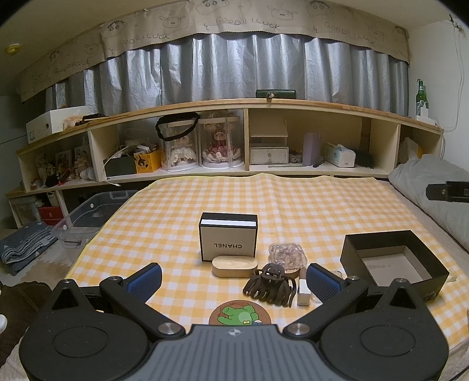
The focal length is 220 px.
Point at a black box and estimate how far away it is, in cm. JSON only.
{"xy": [225, 233], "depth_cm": 43.2}
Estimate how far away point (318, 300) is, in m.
0.356
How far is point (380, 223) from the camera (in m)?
0.557
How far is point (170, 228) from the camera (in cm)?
56.4
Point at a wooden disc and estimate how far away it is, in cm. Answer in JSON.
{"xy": [233, 312], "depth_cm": 33.8}
